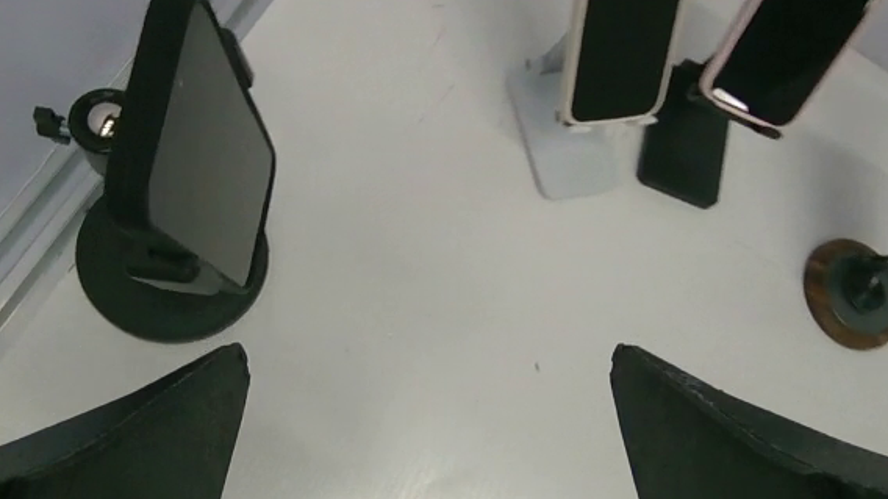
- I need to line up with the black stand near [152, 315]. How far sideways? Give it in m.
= 0.168 to the left
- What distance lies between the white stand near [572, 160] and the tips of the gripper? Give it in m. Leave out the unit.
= 0.352
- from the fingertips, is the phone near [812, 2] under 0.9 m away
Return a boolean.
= true
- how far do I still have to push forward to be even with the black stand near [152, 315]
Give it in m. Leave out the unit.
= 0.137
